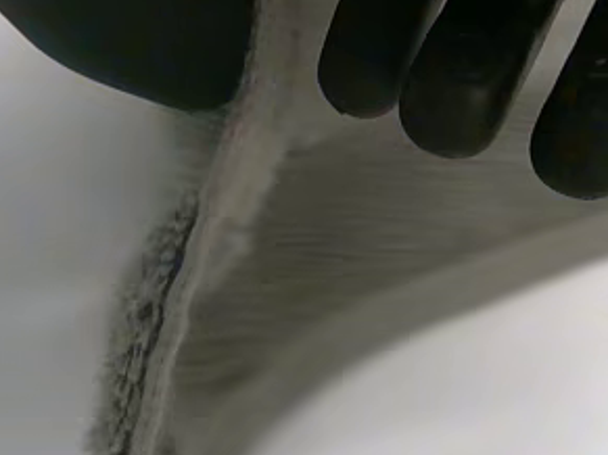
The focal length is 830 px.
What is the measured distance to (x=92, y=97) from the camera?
259 mm

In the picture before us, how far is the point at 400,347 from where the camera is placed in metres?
0.282

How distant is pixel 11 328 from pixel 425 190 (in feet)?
0.459

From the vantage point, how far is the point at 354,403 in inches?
10.96

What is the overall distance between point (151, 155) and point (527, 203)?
13.3 centimetres

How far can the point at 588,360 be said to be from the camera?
0.301m

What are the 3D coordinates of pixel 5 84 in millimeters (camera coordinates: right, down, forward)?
(-92, -44, 254)

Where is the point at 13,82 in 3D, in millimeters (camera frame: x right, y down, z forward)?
(-89, -45, 254)

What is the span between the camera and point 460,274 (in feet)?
0.941

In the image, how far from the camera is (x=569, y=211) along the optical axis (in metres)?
0.299

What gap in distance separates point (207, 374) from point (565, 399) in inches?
5.12

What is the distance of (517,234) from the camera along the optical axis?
11.52 inches

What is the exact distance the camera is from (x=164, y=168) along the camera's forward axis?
0.262m

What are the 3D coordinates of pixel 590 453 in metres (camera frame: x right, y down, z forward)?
(0.105, 0.083, 0.303)

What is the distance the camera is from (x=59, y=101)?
257mm
